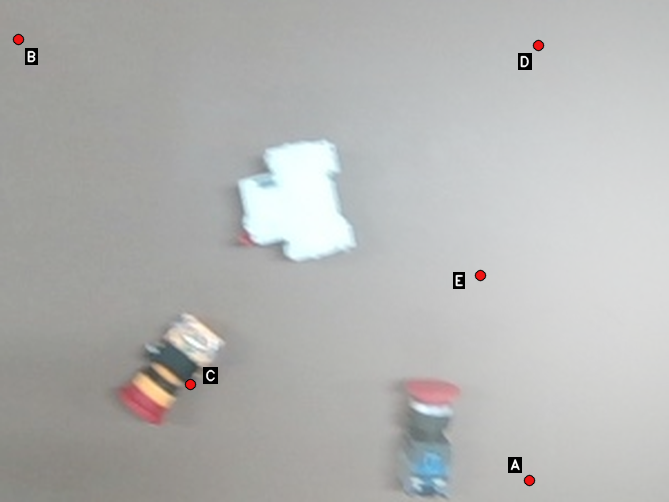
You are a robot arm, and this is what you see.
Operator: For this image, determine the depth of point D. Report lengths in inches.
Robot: It's roughly 25.2 in from the lens.
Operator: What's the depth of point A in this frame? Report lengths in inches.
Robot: I'd say 25.5 in.
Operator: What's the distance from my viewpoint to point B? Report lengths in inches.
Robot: Approximately 23.6 in.
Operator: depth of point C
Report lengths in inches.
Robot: About 24.4 in.
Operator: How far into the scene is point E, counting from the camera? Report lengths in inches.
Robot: Point E sits about 25.2 in away.
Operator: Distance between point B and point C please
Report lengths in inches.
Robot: I get 10.9 in.
